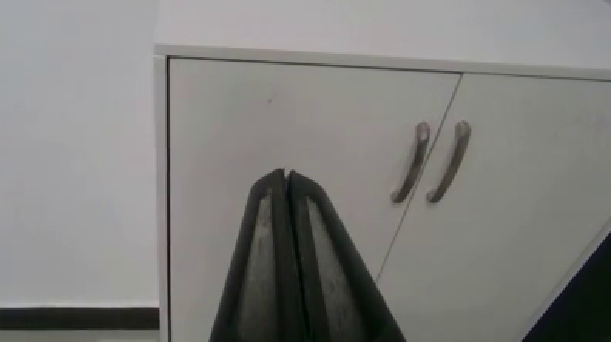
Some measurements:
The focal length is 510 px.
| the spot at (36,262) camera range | 75.5 centimetres |
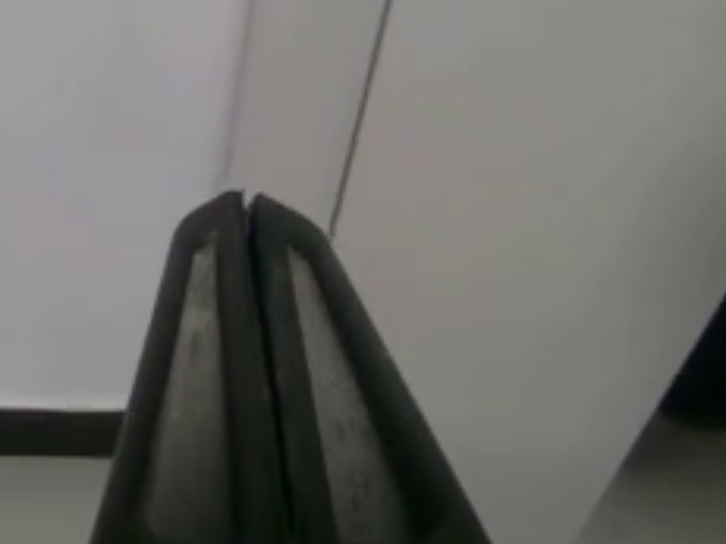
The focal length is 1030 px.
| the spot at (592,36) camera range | 43.3 centimetres |
